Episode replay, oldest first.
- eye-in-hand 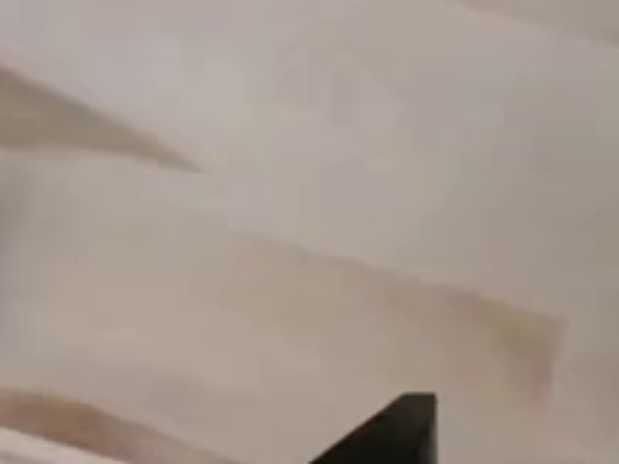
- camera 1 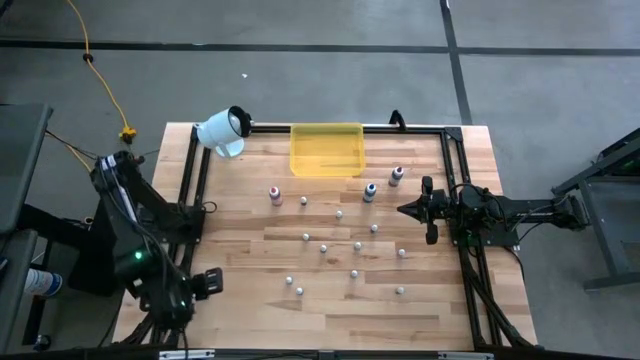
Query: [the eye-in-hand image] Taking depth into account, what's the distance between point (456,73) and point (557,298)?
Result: around 7.8 cm
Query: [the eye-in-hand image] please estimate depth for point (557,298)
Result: around 28.9 cm
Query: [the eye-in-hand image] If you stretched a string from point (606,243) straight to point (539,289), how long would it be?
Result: around 2.6 cm
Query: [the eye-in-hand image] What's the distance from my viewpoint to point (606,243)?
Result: around 28.4 cm
